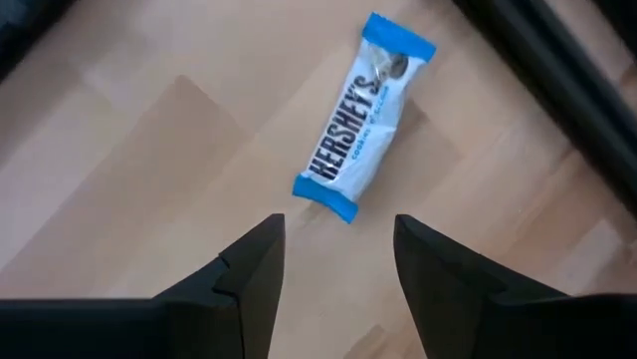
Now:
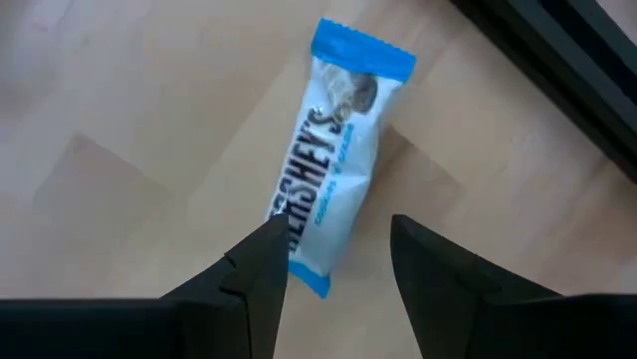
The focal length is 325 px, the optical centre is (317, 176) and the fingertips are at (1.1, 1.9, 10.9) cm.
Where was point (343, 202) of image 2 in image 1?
[375, 144]
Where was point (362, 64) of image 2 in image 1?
[397, 46]
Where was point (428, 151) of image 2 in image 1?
[437, 123]
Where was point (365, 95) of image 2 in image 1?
[399, 67]
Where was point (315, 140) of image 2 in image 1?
[357, 98]
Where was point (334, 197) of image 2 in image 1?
[369, 140]
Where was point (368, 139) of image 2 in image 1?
[399, 98]
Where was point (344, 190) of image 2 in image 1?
[377, 135]
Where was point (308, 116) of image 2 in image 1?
[354, 80]
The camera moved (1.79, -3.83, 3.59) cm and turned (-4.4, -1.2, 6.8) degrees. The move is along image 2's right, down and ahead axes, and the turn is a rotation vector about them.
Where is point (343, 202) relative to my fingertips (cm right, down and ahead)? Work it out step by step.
Match in image 1: (375, 144)
Lens distortion: small
With the camera's turn undone = (375, 144) rotated by (4.4, 1.2, -6.8) degrees = (377, 111)
Shift in y = 111 - 202 = -91 px
Pixels from centre = 111 - 176 = -65 px
Depth = (focal length * move down - pixels from centre * move ahead) / shift = (325 * (-3.83) - (-65) * 3.59) / (-91) = (-1244.75 - (-233.35)) / (-91) = -1011.4 / (-91) = 11.1 cm
Right of the camera = (x - centre x) * depth / focal length = (343 - 317) * 11.1 / 325 = 0.9 cm
Down from the camera = (y - centre y) * depth / focal length = (202 - 176) * 11.1 / 325 = 0.9 cm
Offset = (right, down, depth) - fingertips = (0.9, 0.9, 11.1) - (1.1, 1.9, 10.9) = (-0.2, -1.0, 0.2) cm
Would closing now pinch that exact spot? maybe
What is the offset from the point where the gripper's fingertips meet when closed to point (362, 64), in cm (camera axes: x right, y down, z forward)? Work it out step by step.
Match in image 1: (397, 46)
Lens distortion: small
With the camera's turn undone = (397, 46) rotated by (4.4, 1.2, -6.8) degrees = (389, 6)
Shift in y = 6 - 64 = -58 px
Pixels from centre = 6 - 176 = -170 px
Depth = (focal length * move down - pixels from centre * move ahead) / shift = (325 * (-3.83) - (-170) * 3.59) / (-58) = (-1244.75 - (-610.3)) / (-58) = -634.45 / (-58) = 10.9 cm
Right of the camera = (x - centre x) * depth / focal length = (362 - 317) * 10.9 / 325 = 1.5 cm
Down from the camera = (y - centre y) * depth / focal length = (64 - 176) * 10.9 / 325 = -3.8 cm
Offset = (right, down, depth) - fingertips = (1.5, -3.8, 10.9) - (1.1, 1.9, 10.9) = (0.4, -5.7, 0.0) cm
Would closing now pinch that exact spot? no
